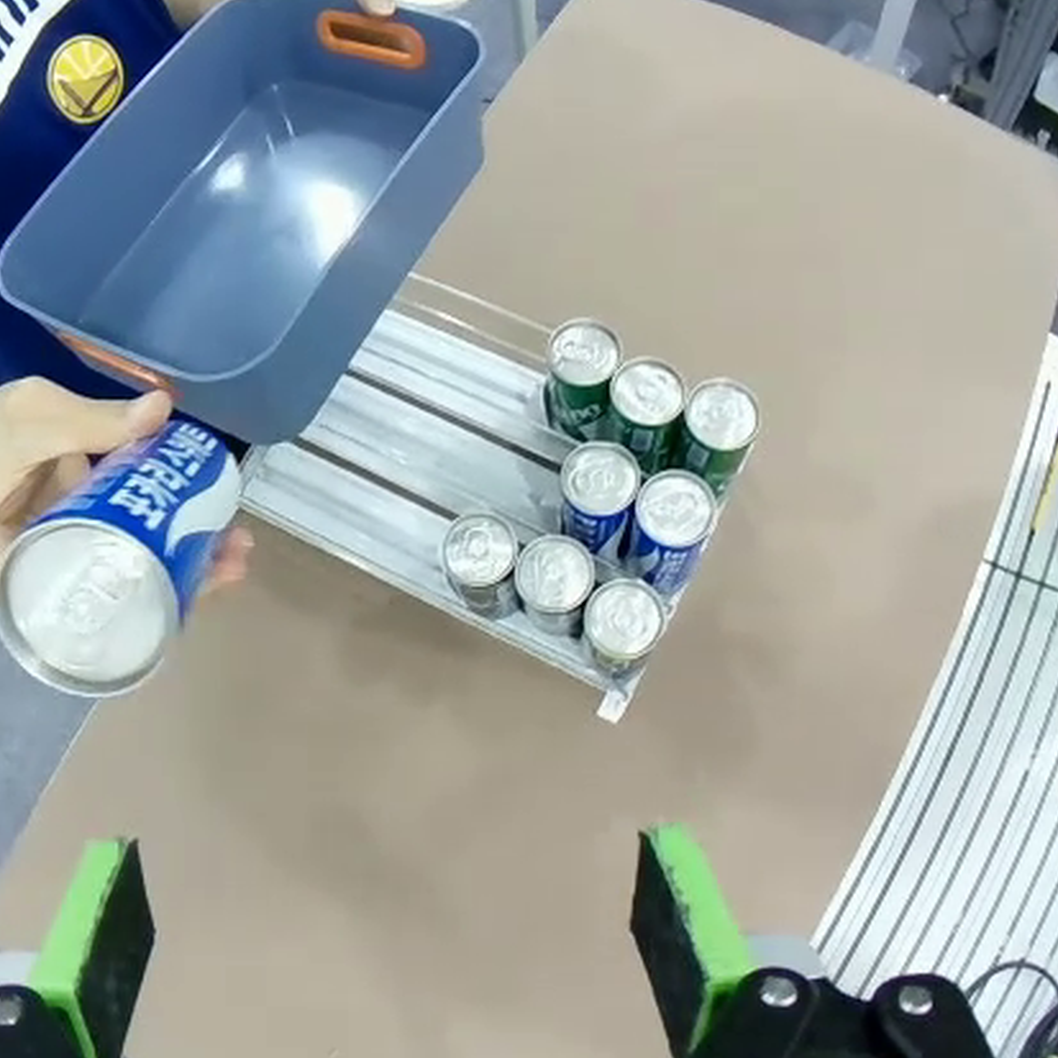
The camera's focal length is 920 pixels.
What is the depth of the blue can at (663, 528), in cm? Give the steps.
Real span ≈ 4.7 cm
Edge pixels: (637, 517), (703, 545)
Span in the image = √((703 - 637)² + (545 - 517)²) = 72 px
Depth = focal length × real span / span in the image = 920 × 4.7 / 72 = 60.1 cm
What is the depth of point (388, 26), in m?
0.508
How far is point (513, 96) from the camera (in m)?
0.852
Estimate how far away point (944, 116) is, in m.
0.772
